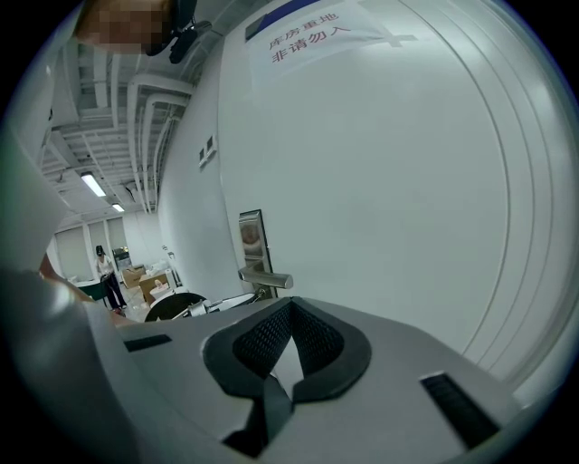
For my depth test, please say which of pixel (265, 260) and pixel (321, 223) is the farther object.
pixel (265, 260)
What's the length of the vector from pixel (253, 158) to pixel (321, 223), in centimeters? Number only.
20.3
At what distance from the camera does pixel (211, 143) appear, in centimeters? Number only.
49.9
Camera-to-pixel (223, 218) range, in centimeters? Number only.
52.4
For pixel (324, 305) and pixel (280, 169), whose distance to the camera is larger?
pixel (280, 169)
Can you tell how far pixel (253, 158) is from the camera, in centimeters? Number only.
27.3
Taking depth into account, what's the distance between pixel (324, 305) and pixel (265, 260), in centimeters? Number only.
22.1
